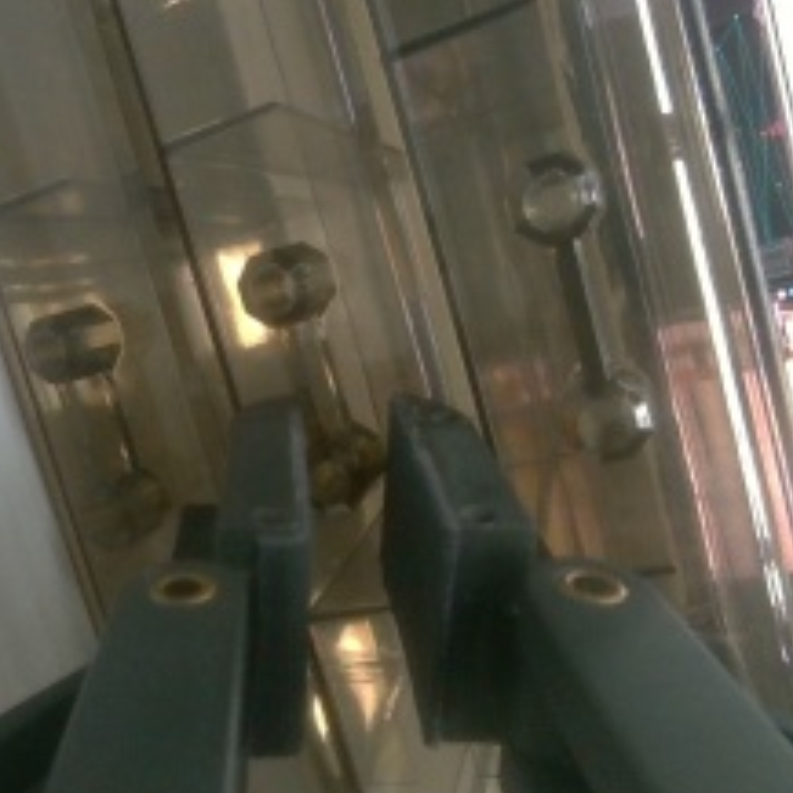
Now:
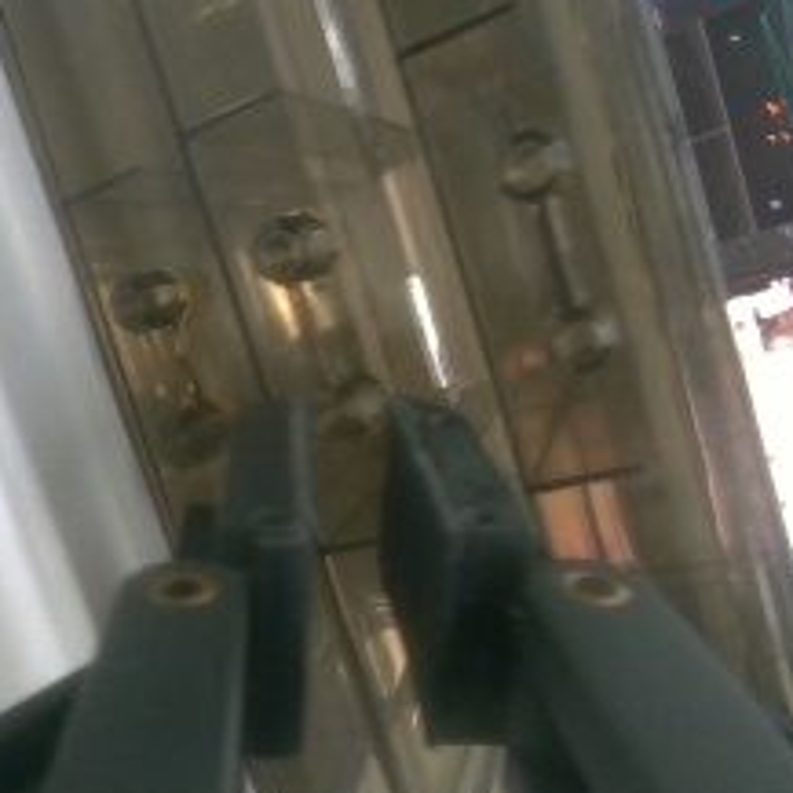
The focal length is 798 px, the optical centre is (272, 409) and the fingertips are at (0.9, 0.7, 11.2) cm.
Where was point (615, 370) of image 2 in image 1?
[650, 459]
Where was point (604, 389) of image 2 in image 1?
[635, 479]
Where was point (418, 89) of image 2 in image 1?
[407, 100]
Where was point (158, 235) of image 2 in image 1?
[90, 262]
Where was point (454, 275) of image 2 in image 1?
[448, 325]
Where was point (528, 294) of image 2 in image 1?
[541, 356]
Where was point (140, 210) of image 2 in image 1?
[67, 231]
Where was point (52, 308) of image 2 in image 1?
out of view
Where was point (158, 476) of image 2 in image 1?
[84, 549]
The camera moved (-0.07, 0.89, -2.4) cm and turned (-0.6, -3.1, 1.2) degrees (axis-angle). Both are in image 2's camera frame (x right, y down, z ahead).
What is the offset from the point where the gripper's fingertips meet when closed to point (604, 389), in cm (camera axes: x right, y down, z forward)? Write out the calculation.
Same point in image 1: (635, 479)
Lens distortion: small
Corrected for the turn = (635, 479) rotated by (0.6, 3.1, -1.2) degrees = (689, 464)
Shift in x = 689 - 604 = 85 px
Pixels from centre = 689 - 272 = 417 px
Depth = (focal length × move right - pixels from centre × move ahead) / shift = (798 × (-0.07) - 417 × (-2.4)) / 85 = (-55.86 - (-1000.8)) / 85 = 944.94 / 85 = 11.1 cm
Right of the camera = (x - centre x) × depth / focal length = (604 - 272) × 11.1 / 798 = 4.6 cm
Down from the camera = (y - centre y) × depth / focal length = (389 - 409) × 11.1 / 798 = -0.3 cm
Offset = (right, down, depth) - fingertips = (4.6, -0.3, 11.1) - (0.9, 0.7, 11.2) = (3.7, -1.0, -0.1) cm
If I closed now, would that point be between the fingertips? maybe
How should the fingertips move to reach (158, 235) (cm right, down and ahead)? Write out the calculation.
Same point in image 1: (90, 262)
Lens distortion: small
Corrected for the turn = (90, 262) rotated by (0.6, 3.1, -1.2) degrees = (132, 258)
Shift in x = 132 - 158 = -26 px
Pixels from centre = 132 - 272 = -140 px
Depth = (focal length × move right - pixels from centre × move ahead) / shift = (798 × (-0.07) - (-140) × (-2.4)) / (-26) = (-55.86 - 336) / (-26) = -391.86 / (-26) = 15.1 cm
Right of the camera = (x - centre x) × depth / focal length = (158 - 272) × 15.1 / 798 = -2.2 cm
Down from the camera = (y - centre y) × depth / focal length = (235 - 409) × 15.1 / 798 = -3.3 cm
Offset = (right, down, depth) - fingertips = (-2.2, -3.3, 15.1) - (0.9, 0.7, 11.2) = (-3.1, -4.0, 3.9) cm
If I closed now, would that point be between the fingertips? no
